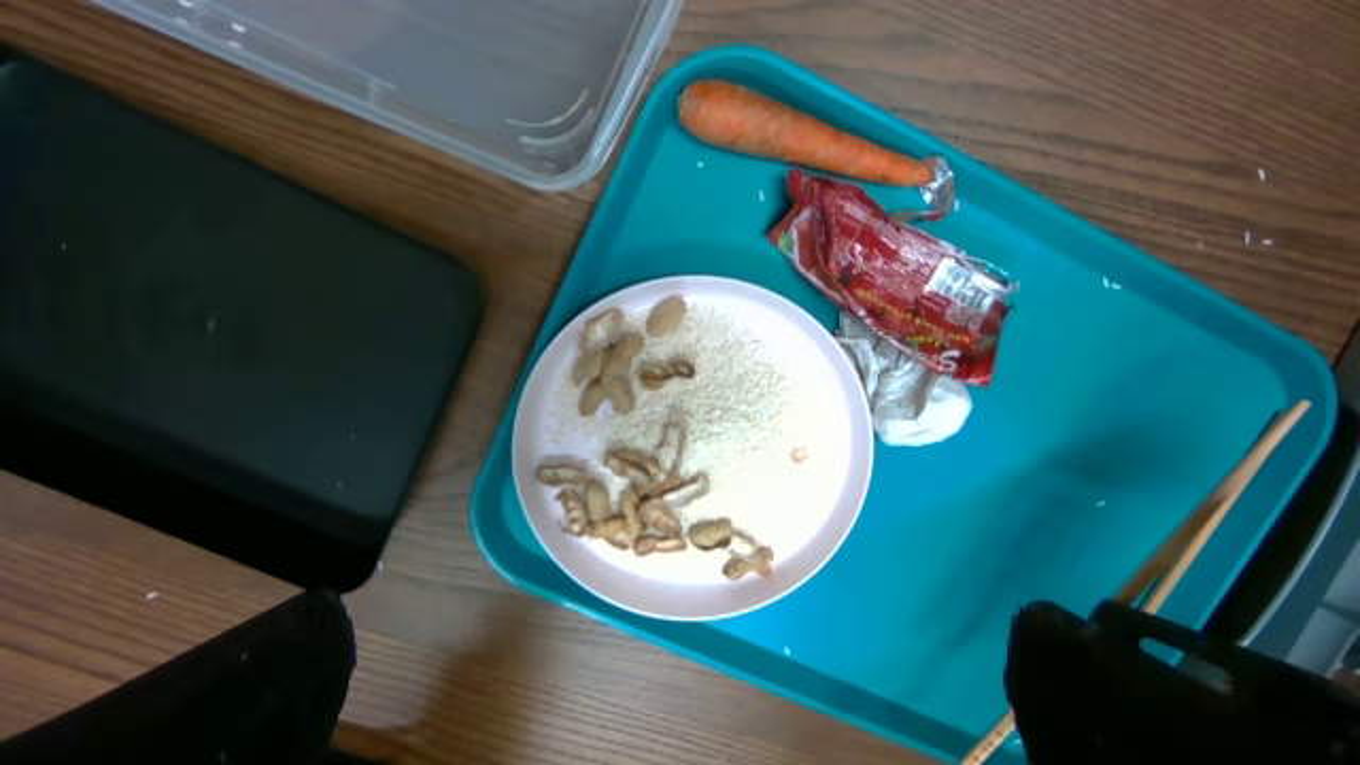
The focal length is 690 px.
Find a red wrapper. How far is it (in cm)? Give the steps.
Pixel: (895, 275)
Opposite edges: (789, 214), (997, 339)
Size in pixels = sqrt((997 - 789)**2 + (339 - 214)**2) = 243 px
Real size ~ 12.2 cm
Depth = focal length * real size / size in pixels = 690 * 12.2 / 243 = 34.6 cm
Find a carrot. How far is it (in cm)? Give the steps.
Pixel: (738, 120)
Opposite edges: (680, 104), (930, 166)
Size in pixels = sqrt((930 - 680)**2 + (166 - 104)**2) = 258 px
Real size ~ 12.6 cm
Depth = focal length * real size / size in pixels = 690 * 12.6 / 258 = 33.7 cm
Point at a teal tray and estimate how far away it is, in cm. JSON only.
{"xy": [1016, 513], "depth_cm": 39.4}
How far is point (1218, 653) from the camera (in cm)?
26.0
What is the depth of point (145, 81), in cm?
33.0
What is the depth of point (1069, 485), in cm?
39.2
